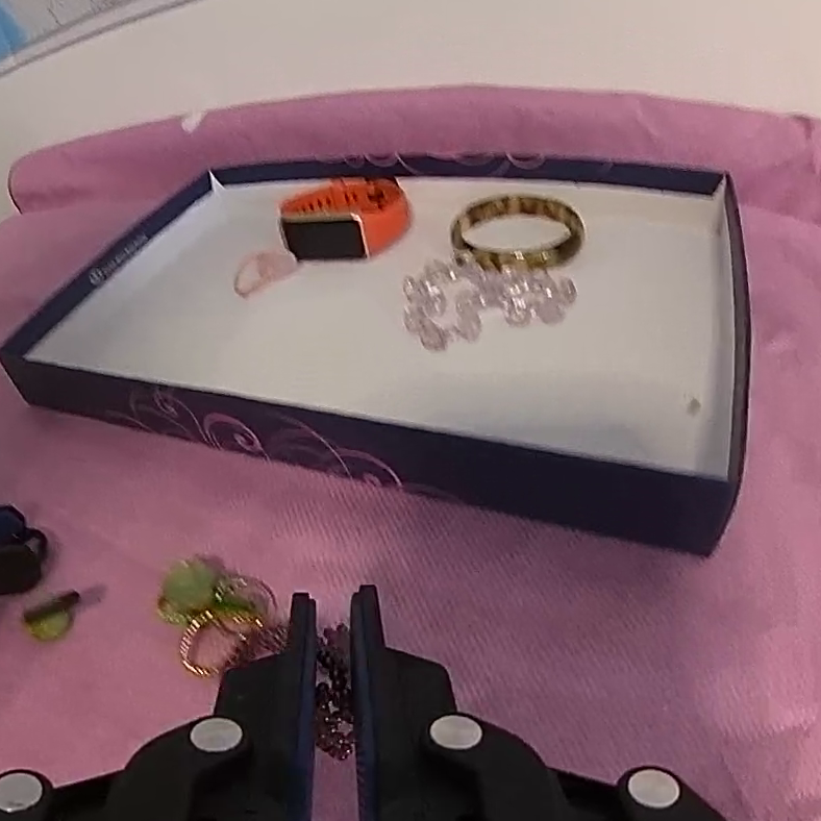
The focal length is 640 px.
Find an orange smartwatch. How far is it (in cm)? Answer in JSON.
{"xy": [344, 220], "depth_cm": 28.1}
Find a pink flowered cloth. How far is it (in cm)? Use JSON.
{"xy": [806, 704], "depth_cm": 11.3}
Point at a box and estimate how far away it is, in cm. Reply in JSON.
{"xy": [598, 422], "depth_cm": 19.3}
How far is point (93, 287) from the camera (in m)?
0.31
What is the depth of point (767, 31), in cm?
22.1
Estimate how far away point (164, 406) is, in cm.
22.5
